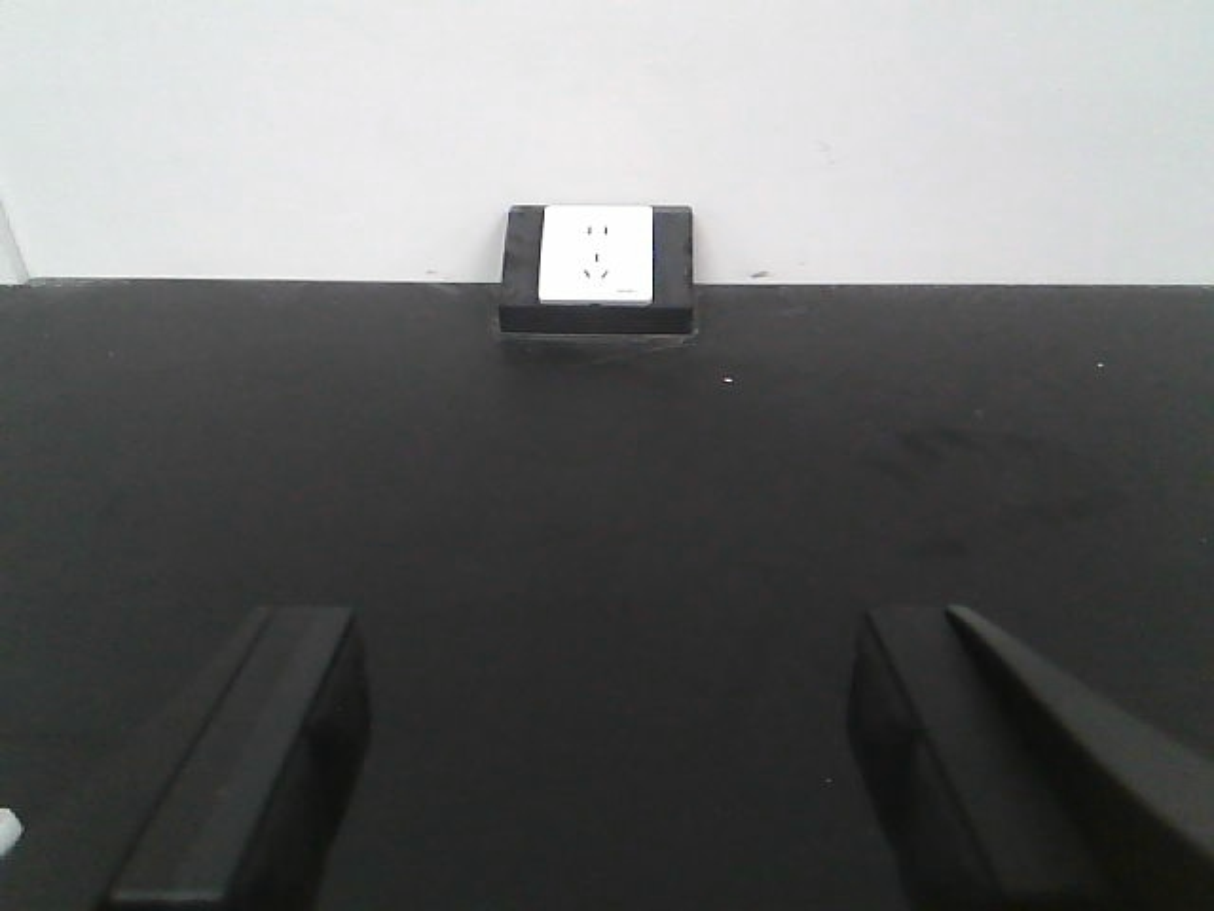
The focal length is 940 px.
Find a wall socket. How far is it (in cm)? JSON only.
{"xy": [596, 247], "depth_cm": 72.0}
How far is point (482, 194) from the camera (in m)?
0.758
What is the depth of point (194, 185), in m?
0.765
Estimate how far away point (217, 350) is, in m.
0.706
